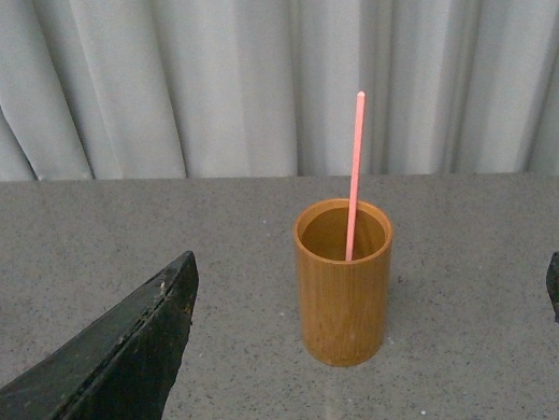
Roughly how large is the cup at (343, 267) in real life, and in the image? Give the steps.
Real size ≈ 14.6 cm
Endpoints: (343, 199), (343, 365)
Size in pixels = 365 - 199 = 166 px
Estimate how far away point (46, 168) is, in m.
0.629
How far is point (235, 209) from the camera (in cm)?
57.6
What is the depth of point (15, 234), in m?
0.537
